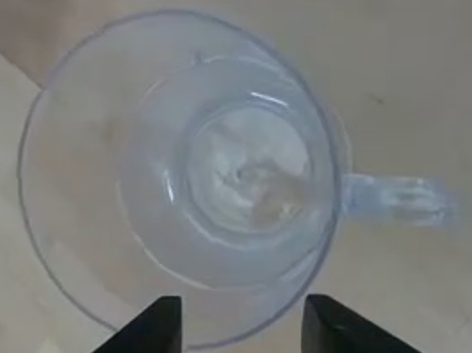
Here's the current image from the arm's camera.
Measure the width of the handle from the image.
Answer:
0.014 meters.
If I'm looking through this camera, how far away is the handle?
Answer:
0.183 meters.
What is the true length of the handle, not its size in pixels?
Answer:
0.034 meters.
